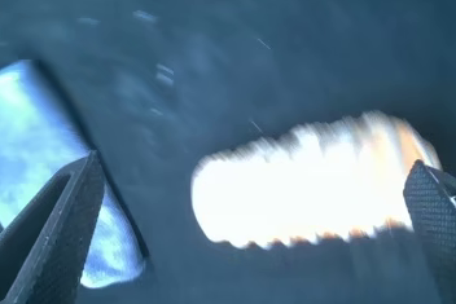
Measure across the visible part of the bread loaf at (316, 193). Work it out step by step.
Actual size ~ 6.8 cm
Edges: (304, 126), (325, 236)
Size in the image = sqrt((325 - 304)**2 + (236 - 126)**2) = 112 px
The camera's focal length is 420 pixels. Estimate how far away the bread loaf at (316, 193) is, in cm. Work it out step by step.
Distance from the camera = focal length * actual size / size in the image = 420 * 6.8 / 112 = 25.5 cm
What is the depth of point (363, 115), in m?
0.236
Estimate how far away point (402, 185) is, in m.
0.218
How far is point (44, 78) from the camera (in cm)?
27.8
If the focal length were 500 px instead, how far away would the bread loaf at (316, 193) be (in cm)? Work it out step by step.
Distance from the camera = focal length * actual size / size in the image = 500 * 6.8 / 112 = 30.4 cm
